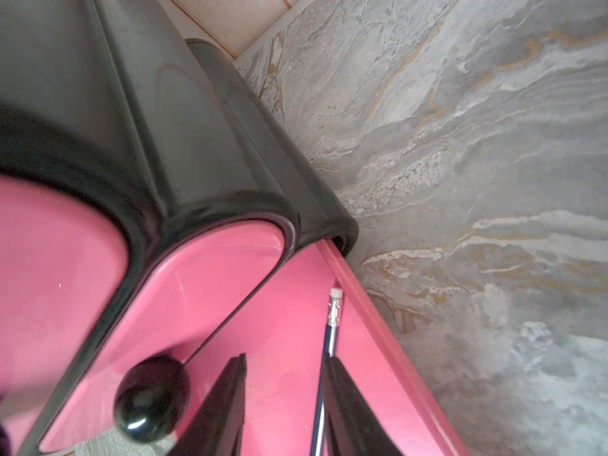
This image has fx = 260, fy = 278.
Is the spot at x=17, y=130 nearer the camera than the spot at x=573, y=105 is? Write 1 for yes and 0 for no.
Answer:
1
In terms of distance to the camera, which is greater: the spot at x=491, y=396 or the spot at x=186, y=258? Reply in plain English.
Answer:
I think the spot at x=491, y=396.
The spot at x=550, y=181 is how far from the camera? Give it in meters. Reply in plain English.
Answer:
I'd estimate 0.118 m.
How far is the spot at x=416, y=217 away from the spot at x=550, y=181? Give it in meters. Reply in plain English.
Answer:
I get 0.054 m.
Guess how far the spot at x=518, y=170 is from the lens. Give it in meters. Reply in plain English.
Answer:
0.124 m from the camera.
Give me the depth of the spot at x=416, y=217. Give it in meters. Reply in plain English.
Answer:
The camera is 0.146 m from the spot at x=416, y=217.
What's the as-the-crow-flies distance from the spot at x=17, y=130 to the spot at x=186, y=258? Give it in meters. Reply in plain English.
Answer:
About 0.044 m, straight-line.
